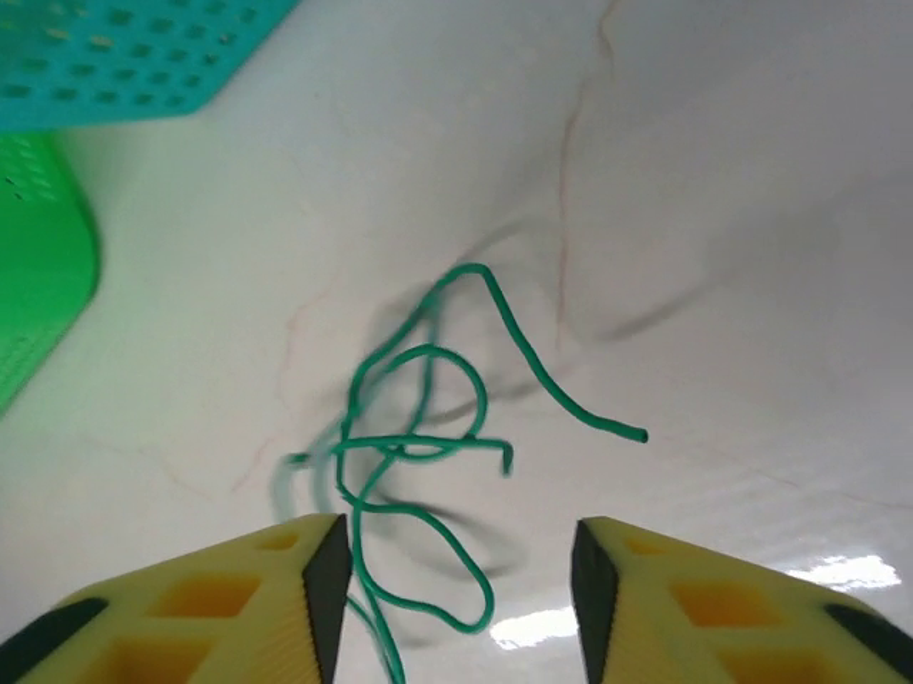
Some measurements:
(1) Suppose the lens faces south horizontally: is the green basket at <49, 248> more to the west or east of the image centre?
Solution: east
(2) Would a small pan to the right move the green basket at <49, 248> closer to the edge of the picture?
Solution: yes
